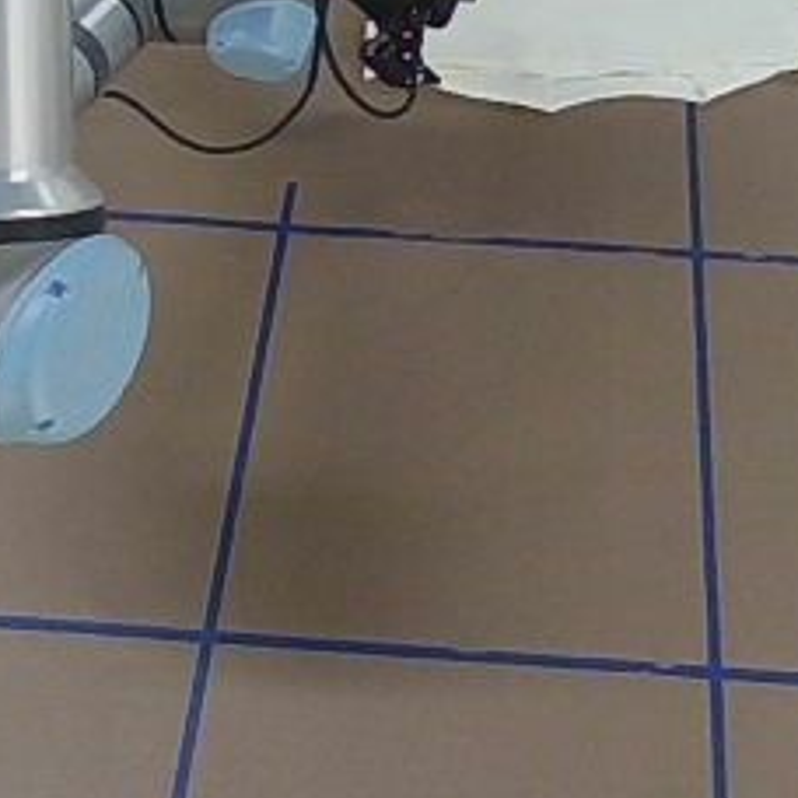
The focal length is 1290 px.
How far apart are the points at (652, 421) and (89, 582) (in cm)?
49.0
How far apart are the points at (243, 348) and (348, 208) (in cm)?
18.2
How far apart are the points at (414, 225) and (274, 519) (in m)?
0.325
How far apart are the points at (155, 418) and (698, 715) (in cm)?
51.5
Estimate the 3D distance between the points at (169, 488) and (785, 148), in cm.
68.9
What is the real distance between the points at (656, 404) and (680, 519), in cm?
11.2
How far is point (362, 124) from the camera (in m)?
1.328
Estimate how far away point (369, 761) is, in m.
0.963
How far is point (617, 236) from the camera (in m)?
1.244
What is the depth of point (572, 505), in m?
1.085
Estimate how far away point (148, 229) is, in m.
1.248
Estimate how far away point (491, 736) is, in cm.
97.7
